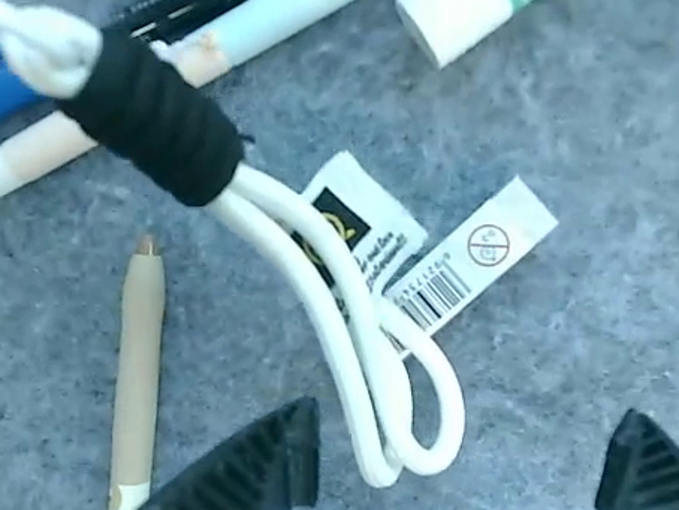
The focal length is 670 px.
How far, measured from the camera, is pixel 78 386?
0.630 ft

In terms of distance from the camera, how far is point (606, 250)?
0.17m

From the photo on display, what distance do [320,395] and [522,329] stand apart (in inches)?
2.21

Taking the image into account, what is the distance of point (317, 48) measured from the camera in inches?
7.13

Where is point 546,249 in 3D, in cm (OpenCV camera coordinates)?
(5.4, -0.2, 17.2)

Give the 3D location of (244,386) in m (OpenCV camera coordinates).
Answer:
(-0.026, 0.036, 0.183)

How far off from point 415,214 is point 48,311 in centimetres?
10.6

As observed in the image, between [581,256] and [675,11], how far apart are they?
65mm

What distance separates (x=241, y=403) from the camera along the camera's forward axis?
0.602 feet

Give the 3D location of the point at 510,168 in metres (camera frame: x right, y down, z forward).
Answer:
(0.044, -0.022, 0.175)

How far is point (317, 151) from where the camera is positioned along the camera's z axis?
0.18 meters

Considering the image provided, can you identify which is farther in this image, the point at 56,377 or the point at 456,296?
the point at 56,377

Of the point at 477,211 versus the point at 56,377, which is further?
the point at 56,377

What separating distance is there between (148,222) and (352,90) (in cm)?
6.6

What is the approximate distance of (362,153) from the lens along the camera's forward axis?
180 mm

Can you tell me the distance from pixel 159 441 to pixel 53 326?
0.144ft

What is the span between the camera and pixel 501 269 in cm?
16.0

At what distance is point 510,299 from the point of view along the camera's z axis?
0.566ft

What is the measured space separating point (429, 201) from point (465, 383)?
1.93 inches

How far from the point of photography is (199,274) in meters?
0.19
